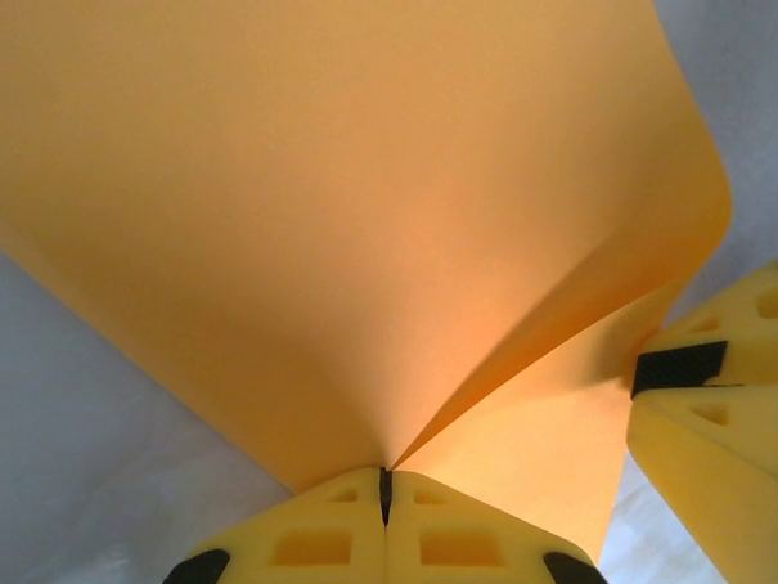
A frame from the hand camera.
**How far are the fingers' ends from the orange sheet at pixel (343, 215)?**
5.3 centimetres

